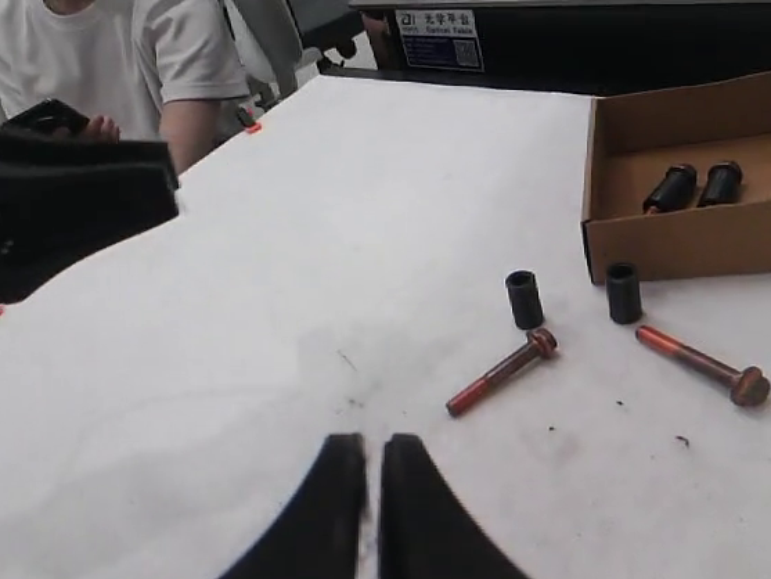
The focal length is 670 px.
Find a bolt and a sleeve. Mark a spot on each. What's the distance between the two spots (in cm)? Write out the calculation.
Bolt: pixel (543, 342), depth ≈ 38.7 cm
Sleeve: pixel (186, 33), depth ≈ 96.3 cm
Difference across the image ≈ 54.3 cm
Depth difference = 96.3 − 38.7 = 57.6 cm
Straight-line distance = √(difference across the image² + depth difference²) = √(54.3² + 57.6²) = 79.2 cm
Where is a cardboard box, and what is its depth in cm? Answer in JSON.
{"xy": [748, 121], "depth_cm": 48.4}
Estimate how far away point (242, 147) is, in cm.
77.8
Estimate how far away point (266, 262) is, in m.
0.575
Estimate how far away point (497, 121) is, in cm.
62.7
